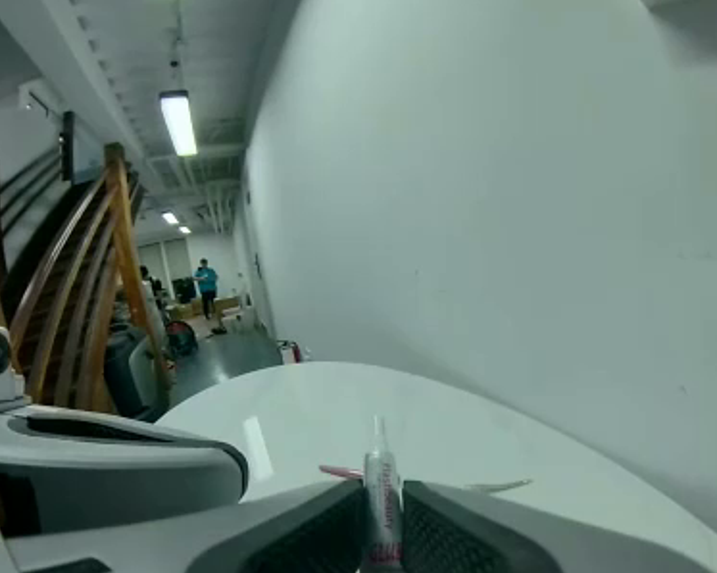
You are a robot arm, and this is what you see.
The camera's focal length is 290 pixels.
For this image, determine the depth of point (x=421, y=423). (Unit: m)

It's roughly 0.447 m from the lens.

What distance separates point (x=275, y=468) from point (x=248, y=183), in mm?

It's about 3165 mm.

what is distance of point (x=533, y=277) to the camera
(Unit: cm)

That's 35.7 cm.

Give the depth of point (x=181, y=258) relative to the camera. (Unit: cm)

Depth: 447.7 cm.

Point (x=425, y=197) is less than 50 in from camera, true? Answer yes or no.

yes

